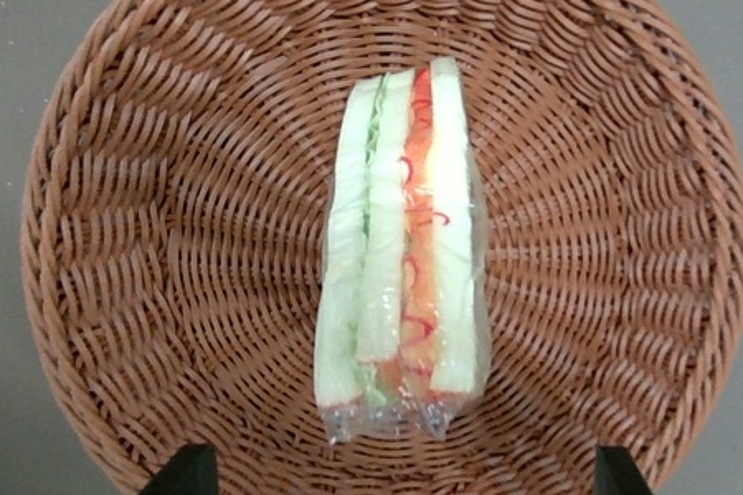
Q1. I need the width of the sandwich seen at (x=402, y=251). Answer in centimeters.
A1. 5.2 centimeters

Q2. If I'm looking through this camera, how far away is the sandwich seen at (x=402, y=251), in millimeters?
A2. 207 millimeters

